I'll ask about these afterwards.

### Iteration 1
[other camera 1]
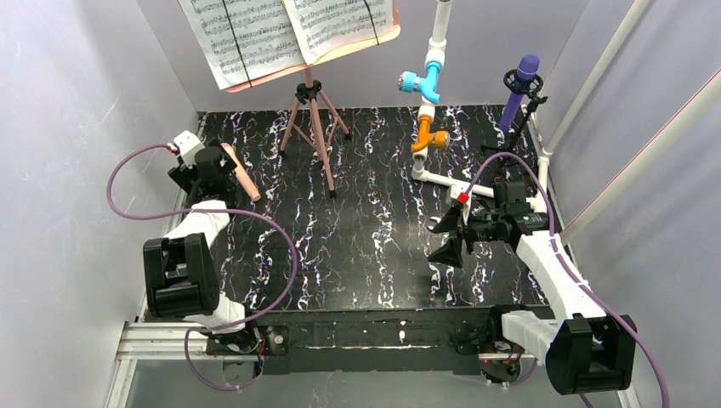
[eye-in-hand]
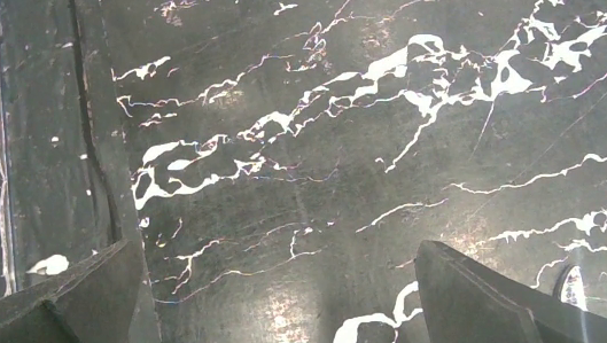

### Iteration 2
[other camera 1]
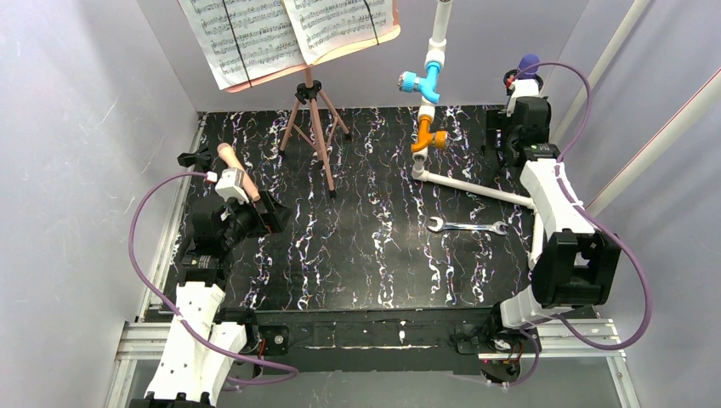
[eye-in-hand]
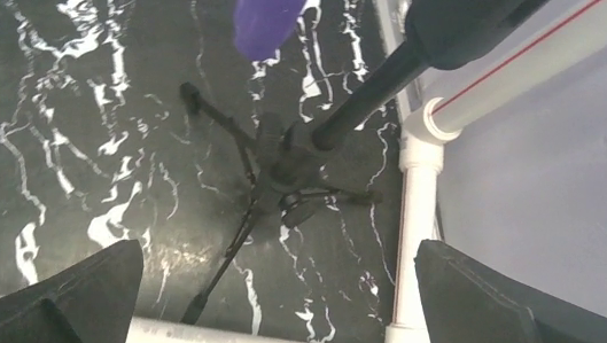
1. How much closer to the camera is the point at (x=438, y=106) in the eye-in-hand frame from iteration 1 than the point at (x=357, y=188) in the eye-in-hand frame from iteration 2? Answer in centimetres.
9.9 cm
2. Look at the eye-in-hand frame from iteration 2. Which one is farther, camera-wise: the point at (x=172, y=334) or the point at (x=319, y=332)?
The point at (x=319, y=332)
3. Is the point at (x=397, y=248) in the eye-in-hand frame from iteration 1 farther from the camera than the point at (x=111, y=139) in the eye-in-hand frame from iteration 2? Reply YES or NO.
NO
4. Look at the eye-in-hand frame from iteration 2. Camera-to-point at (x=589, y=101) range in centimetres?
About 28.7 cm
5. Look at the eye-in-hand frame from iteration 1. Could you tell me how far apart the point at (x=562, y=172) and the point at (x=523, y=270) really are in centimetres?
About 5.7 cm
